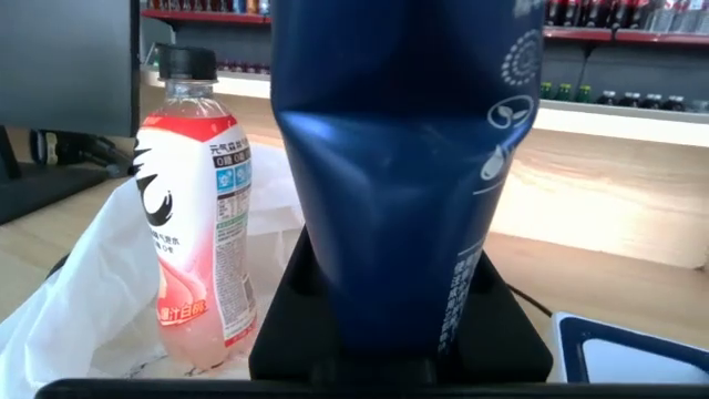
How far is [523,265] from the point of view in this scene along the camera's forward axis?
441mm

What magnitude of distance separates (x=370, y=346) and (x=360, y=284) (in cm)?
1.6

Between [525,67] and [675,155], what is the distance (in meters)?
0.490

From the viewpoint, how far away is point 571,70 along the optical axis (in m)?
1.576

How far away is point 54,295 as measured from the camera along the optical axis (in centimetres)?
21.6

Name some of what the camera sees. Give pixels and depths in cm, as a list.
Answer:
- bottle (195, 211): 21.0 cm
- blue tube (400, 166): 4.9 cm

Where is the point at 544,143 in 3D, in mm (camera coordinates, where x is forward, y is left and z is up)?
(439, -231, 66)

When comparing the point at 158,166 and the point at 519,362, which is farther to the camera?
the point at 158,166

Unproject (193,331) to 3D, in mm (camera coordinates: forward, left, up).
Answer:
(239, 107, -89)

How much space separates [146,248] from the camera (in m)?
0.270

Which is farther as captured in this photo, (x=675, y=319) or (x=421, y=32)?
(x=675, y=319)

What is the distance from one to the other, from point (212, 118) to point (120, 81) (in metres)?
0.288

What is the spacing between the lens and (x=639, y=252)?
44.9 cm

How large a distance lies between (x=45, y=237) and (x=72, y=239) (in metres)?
0.033

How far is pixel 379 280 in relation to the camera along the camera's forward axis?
0.194ft

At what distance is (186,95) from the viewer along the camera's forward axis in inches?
8.30

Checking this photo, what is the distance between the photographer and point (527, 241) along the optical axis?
49.2 centimetres

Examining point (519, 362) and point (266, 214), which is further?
point (266, 214)
